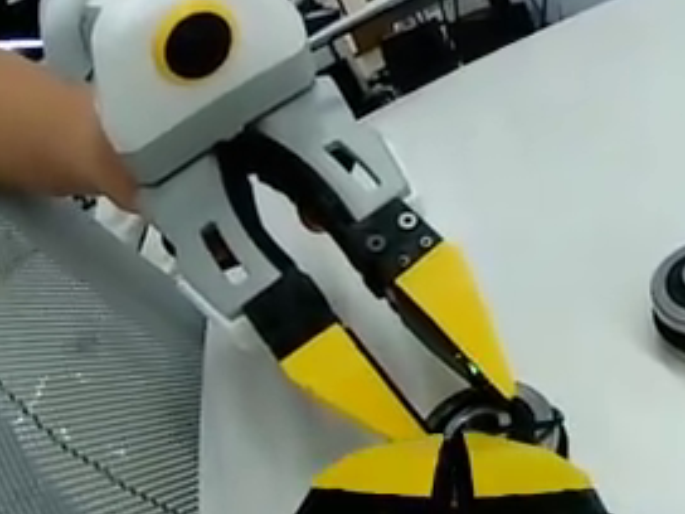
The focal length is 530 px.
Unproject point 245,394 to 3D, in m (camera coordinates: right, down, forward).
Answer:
(-0.047, 0.066, 0.247)

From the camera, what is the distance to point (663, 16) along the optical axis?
43.1 centimetres

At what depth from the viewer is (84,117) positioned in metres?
0.234

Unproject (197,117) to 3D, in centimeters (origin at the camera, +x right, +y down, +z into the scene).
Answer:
(-4.8, -4.4, 16.7)

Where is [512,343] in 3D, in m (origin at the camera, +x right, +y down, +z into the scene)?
(0.061, 0.033, 0.187)

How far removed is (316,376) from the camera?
0.472 feet

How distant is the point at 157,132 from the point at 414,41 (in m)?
3.237

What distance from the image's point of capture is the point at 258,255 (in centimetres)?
16.4

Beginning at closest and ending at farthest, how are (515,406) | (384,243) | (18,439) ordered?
(515,406) → (384,243) → (18,439)

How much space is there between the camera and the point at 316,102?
187 mm

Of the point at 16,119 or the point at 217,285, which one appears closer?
the point at 217,285

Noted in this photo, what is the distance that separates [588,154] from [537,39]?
366 mm

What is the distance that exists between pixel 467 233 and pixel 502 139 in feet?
0.397

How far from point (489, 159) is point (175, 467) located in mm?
264

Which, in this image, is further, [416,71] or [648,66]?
[416,71]

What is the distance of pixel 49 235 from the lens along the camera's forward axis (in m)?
0.297

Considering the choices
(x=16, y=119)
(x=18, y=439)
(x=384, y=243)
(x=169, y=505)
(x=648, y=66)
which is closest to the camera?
(x=384, y=243)

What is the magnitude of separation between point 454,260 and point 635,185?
136 mm

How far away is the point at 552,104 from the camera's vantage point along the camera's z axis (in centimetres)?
36.9

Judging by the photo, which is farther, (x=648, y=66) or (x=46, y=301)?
(x=648, y=66)

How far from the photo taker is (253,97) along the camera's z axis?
176mm

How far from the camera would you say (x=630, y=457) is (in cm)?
12.3
